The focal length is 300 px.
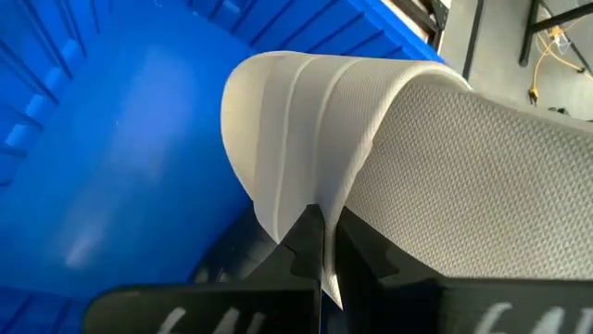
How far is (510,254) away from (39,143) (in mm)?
424

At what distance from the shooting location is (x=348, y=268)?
0.077m

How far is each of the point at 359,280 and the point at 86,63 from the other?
400 mm

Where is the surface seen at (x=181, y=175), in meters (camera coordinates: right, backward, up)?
(-0.163, -0.402, -0.012)

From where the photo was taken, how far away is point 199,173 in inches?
16.30

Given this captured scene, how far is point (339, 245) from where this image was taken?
86 mm

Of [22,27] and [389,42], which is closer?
[22,27]

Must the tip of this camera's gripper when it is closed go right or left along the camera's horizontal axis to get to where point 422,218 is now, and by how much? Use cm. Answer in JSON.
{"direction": "right", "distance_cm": 4.4}

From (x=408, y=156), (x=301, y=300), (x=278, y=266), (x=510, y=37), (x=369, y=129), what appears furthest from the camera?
(x=510, y=37)

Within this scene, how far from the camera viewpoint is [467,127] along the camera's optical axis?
123mm

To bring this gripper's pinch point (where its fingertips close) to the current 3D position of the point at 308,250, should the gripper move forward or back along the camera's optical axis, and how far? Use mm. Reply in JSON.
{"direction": "back", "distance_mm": 38}

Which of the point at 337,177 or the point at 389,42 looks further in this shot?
the point at 389,42

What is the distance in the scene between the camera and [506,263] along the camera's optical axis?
121 millimetres

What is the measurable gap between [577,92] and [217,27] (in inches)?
170.84

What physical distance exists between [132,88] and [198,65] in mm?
91

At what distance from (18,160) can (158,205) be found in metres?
0.146

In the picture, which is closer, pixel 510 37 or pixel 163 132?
pixel 163 132

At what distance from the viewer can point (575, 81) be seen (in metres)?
3.284

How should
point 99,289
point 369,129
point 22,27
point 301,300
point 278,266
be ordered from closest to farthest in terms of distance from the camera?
point 301,300, point 278,266, point 369,129, point 22,27, point 99,289

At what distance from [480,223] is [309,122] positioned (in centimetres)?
8.3

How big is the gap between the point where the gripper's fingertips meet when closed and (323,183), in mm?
14

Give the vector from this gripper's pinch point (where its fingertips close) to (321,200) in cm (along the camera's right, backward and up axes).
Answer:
(-0.3, -0.5, 0.6)

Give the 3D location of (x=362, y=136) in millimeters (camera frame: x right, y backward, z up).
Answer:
(20, -101, 10)

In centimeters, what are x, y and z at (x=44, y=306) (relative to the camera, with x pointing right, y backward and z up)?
(-26.6, -30.5, -14.3)

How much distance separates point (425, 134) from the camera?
0.131 m

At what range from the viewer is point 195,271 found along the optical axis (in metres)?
0.408

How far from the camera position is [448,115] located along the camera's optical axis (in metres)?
0.125
